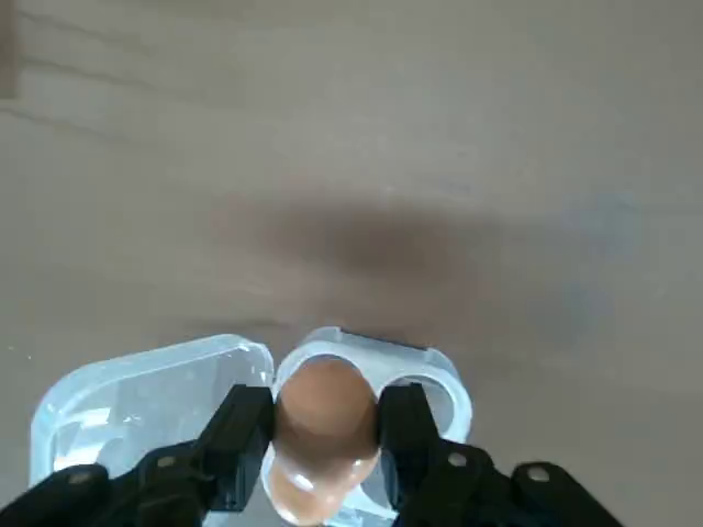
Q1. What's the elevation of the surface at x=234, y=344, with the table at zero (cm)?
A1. It's 4.7 centimetres up.

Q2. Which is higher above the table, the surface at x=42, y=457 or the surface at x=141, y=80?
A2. The surface at x=42, y=457 is higher.

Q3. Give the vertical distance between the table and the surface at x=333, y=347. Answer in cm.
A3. It's 3.0 centimetres up.

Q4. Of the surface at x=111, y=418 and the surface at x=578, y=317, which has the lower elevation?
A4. It's the surface at x=578, y=317.

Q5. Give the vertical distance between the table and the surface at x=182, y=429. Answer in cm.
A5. It's 4.6 centimetres up.

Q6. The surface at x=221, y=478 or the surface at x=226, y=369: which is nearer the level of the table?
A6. It's the surface at x=226, y=369.

